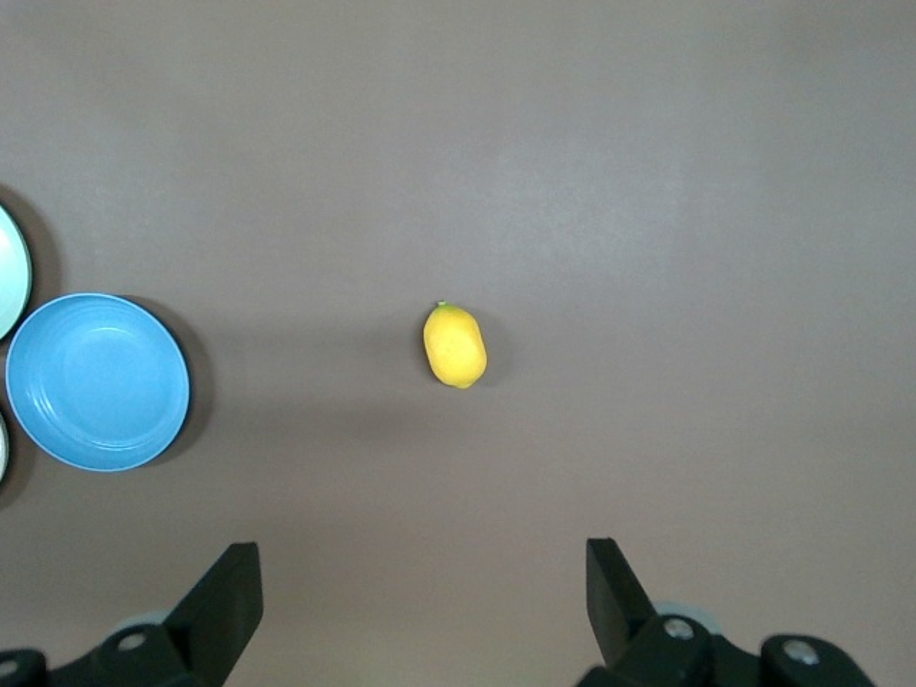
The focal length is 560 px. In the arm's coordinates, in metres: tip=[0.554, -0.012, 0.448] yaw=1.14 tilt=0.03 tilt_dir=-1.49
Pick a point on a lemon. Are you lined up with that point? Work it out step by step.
Lemon: pixel (452, 339)
Where the gripper would land: (458, 353)
Offset right in the image ≈ -0.005 m
Offset up in the image ≈ 0.014 m
Image right, in the arm's axes = (cos(yaw), sin(yaw)) = (cos(1.14), sin(1.14)) = (0.418, 0.909)
Image up, in the arm's axes = (-sin(yaw), cos(yaw)) = (-0.909, 0.418)
Move = offset right × image right + offset up × image up = -0.005 × (0.418, 0.909) + 0.014 × (-0.909, 0.418) = (-0.015, 0.001) m
Goal = tip + move = (0.554, -0.012) + (-0.015, 0.001) = (0.539, -0.011) m
Distance to move = √((-0.015)² + 0.001²) = 0.015 m
Lined up (within 0.02 m)? 0.015 < 0.02, so yes
